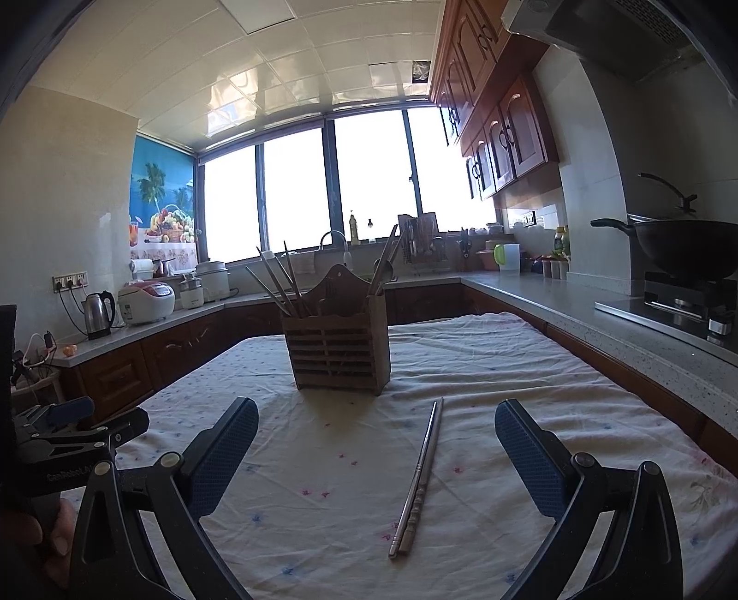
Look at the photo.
Swinging the camera to the right, is the rice cooker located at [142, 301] lost from view later or earlier than the middle of the current shot?
earlier
If one sentence says the rice cooker is not left of centre and another says the rice cooker is not right of centre, which sentence is wrong, the second or the first?
the first
